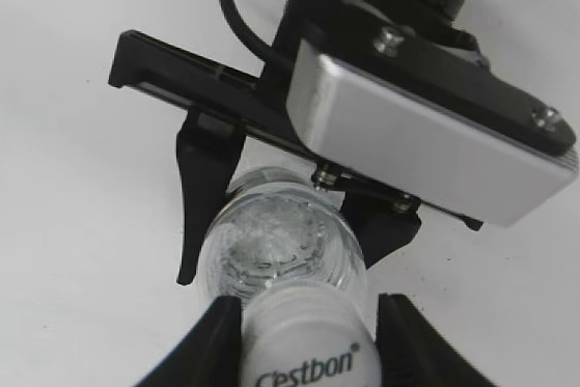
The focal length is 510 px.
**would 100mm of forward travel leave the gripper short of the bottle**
no

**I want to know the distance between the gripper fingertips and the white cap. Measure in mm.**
approximately 10mm

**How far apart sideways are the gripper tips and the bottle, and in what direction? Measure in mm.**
left by 10mm

